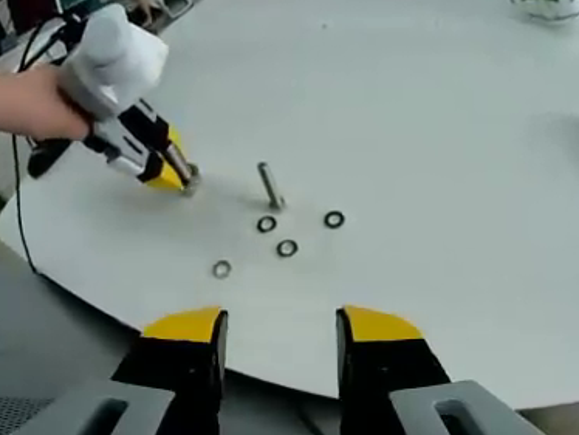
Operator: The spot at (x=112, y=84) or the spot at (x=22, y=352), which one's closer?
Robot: The spot at (x=112, y=84).
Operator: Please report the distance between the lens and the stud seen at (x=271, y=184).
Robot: 0.295 m.
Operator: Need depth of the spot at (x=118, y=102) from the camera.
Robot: 0.212 m.
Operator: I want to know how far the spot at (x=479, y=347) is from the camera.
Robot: 0.206 m.
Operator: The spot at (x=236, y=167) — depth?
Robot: 0.368 m.
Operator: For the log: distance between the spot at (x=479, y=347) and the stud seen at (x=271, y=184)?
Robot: 0.226 m.
